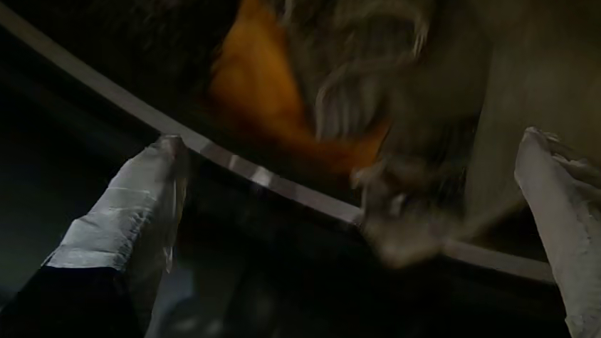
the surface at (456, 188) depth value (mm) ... 190
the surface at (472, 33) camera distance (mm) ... 189
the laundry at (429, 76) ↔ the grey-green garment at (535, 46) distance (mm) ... 55
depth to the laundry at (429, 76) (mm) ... 210
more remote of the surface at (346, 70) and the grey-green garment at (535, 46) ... surface at (346, 70)
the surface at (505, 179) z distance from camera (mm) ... 173
